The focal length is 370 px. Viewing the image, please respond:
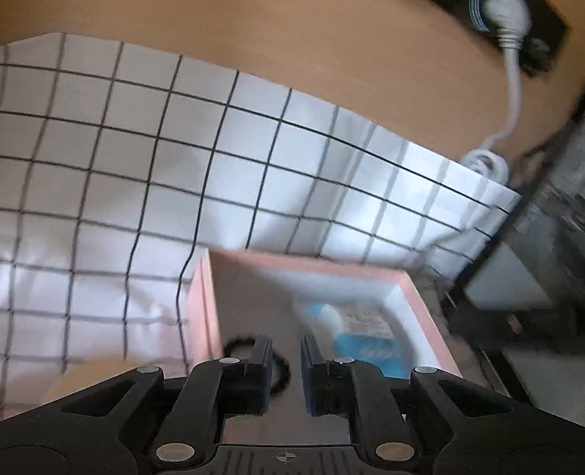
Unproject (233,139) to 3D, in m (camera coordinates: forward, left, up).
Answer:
(0.288, 0.047, 0.078)

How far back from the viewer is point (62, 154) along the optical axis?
0.769 ft

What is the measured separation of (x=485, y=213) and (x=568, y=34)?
24.0 cm

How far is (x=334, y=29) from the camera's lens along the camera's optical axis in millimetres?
254

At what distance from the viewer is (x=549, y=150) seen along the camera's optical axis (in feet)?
1.100

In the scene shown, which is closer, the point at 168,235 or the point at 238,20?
the point at 238,20

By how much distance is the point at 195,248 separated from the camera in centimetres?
29.1

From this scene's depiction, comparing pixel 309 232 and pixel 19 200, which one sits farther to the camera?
pixel 309 232

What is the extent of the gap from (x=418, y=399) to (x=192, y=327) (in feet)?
0.721

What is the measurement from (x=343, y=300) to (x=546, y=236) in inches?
10.11

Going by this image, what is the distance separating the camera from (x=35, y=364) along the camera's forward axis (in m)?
0.210

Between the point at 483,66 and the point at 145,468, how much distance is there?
36.7 centimetres

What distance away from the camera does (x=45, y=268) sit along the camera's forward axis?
0.227m

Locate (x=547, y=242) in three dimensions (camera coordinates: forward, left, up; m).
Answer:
(0.361, -0.297, -0.001)

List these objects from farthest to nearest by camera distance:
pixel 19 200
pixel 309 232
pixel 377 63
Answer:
pixel 309 232, pixel 377 63, pixel 19 200

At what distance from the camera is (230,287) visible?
0.996 feet

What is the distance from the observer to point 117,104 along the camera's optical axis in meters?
0.245

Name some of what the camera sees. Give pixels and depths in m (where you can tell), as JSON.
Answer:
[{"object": "blue-and-white pouch", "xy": [353, 328], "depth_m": 0.301}, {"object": "pink box", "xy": [424, 307], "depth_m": 0.324}, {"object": "black hair tie", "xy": [282, 371]}]
